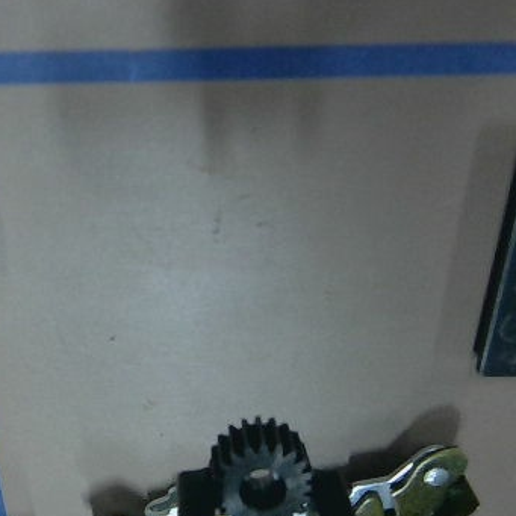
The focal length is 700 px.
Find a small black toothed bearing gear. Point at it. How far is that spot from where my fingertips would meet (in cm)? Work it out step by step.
Where the fingertips would meet: at (259, 514), depth ≈ 16.0 cm
Small black toothed bearing gear: at (259, 460), depth ≈ 15.3 cm
Forward = object depth − fingertip depth = 15.3 − 16.0 = -0.7 cm
Right of the fingertips ≈ -0.1 cm
Down from the fingertips ≈ -1.4 cm
Distance = √(forward² + right² + down²) = √((-0.7)² + (-0.1)² + (-1.4)²) = 1.6 cm
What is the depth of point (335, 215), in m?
0.233
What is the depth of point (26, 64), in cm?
20.7
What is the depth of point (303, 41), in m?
0.206
